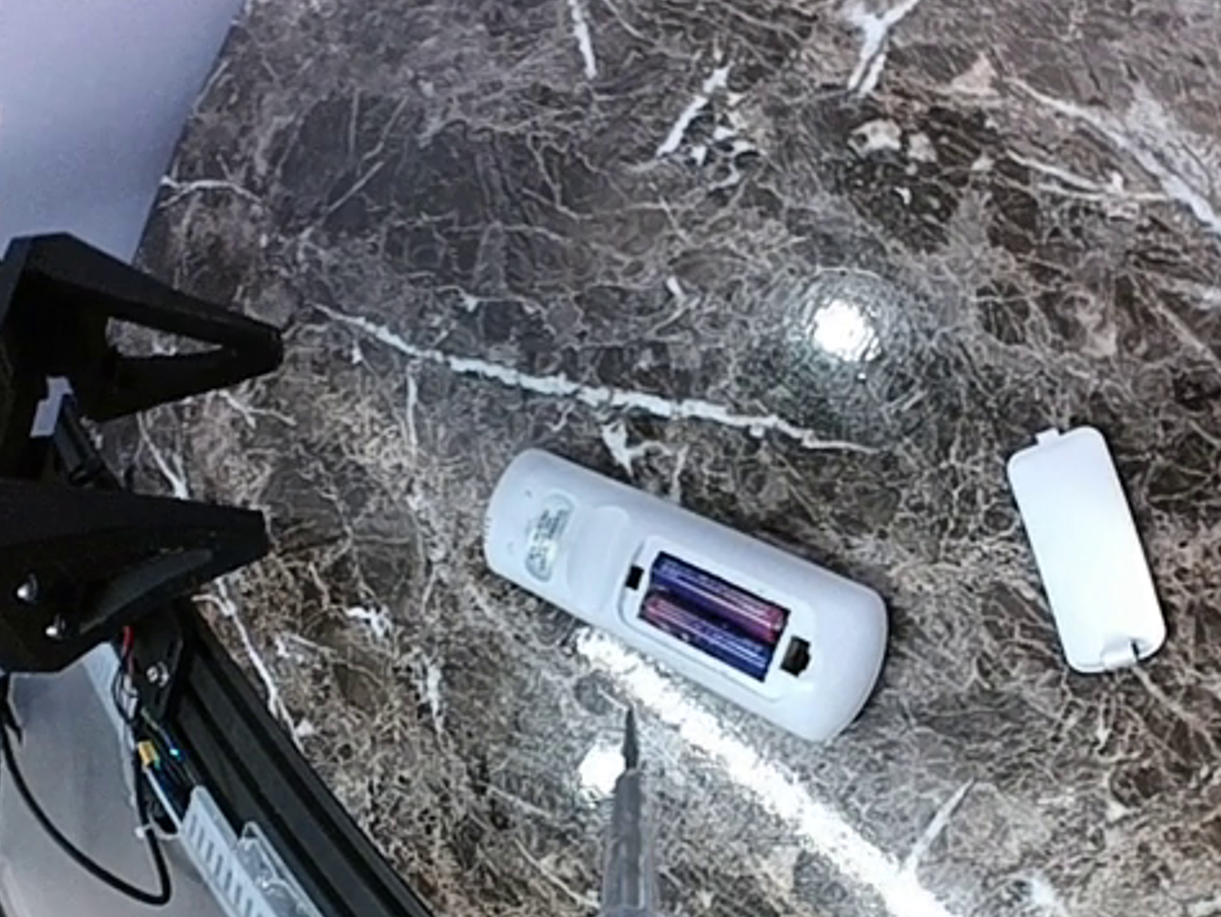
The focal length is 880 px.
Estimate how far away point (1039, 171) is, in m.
0.21
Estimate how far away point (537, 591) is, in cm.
28.9
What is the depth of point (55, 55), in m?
0.43
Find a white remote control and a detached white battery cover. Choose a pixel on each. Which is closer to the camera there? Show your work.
White remote control: pixel (761, 624), depth ≈ 24.0 cm
Detached white battery cover: pixel (1062, 480), depth ≈ 20.8 cm
Comparison: 20.8 < 24.0
Closer: detached white battery cover
